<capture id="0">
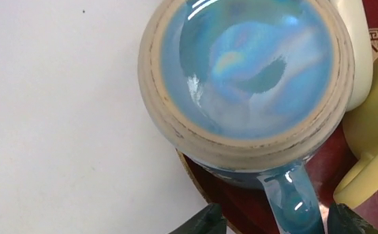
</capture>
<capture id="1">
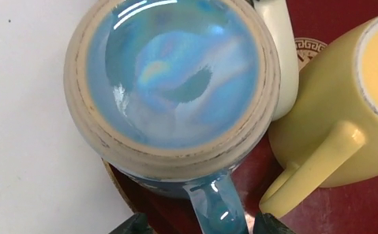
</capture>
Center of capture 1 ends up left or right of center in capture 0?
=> right
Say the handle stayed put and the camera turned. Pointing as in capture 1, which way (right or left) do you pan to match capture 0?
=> left
